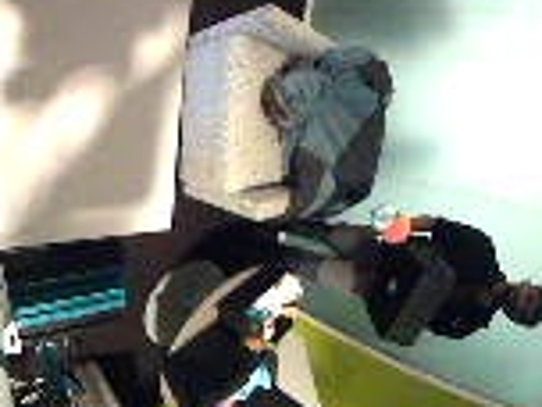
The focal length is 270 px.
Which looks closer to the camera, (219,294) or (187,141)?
(219,294)

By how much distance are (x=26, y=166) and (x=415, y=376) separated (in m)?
2.200

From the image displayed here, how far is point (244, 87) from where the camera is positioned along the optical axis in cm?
99.8

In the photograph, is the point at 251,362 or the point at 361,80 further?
the point at 361,80

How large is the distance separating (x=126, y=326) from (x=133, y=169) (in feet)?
4.209

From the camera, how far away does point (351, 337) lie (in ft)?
6.587

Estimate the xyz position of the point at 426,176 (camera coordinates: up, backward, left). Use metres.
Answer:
(0.163, -1.667, -1.016)

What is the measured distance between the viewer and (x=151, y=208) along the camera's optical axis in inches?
18.24

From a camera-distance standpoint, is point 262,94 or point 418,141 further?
point 418,141

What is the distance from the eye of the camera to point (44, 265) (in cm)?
35.1

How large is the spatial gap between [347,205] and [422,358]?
1.310m

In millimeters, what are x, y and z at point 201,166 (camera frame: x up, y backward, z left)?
(169, -1166, 306)

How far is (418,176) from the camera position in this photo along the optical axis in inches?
66.81

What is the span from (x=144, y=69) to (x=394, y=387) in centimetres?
221.9

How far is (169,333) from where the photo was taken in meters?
1.527

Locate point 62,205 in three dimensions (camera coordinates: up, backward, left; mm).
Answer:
(-5, -330, 315)

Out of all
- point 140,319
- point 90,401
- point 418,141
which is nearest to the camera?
point 90,401

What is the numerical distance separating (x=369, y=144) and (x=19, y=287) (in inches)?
54.88

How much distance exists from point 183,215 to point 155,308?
57.8 cm

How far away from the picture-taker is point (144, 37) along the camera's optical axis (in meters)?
0.372

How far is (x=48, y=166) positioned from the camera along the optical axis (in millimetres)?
300

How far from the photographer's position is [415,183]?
67.61 inches

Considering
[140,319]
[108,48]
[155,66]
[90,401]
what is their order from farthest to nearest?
1. [140,319]
2. [90,401]
3. [155,66]
4. [108,48]
